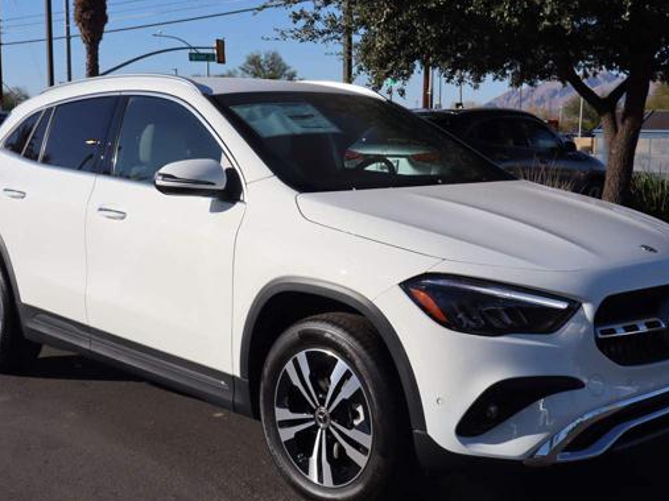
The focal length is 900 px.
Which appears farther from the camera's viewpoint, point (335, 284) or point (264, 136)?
point (264, 136)

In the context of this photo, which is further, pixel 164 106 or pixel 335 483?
pixel 164 106

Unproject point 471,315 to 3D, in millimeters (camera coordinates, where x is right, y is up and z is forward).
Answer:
(470, -224, 3084)

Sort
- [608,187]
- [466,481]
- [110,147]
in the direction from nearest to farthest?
[466,481] < [110,147] < [608,187]

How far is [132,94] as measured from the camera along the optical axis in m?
4.63

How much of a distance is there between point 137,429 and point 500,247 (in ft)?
7.65

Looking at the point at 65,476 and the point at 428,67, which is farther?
the point at 428,67

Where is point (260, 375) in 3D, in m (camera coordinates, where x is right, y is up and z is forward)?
(-0.31, -0.53, 3.82)

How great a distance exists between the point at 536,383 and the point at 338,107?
2.15m

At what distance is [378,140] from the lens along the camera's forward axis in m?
4.62

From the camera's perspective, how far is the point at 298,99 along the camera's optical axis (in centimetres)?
460

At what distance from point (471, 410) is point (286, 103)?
204 cm

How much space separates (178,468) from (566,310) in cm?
200

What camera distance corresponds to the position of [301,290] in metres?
3.49

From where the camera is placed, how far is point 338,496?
3497mm

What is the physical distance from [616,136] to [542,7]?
3.13 m

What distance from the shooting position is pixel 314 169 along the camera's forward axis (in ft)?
13.3

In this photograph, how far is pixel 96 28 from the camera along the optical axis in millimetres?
31165

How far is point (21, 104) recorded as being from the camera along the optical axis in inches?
220

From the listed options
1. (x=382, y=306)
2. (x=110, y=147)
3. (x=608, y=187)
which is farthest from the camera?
(x=608, y=187)

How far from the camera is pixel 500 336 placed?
3046 millimetres

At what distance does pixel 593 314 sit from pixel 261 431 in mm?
2100

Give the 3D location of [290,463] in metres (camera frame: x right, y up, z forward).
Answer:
(-0.18, -0.87, 3.68)
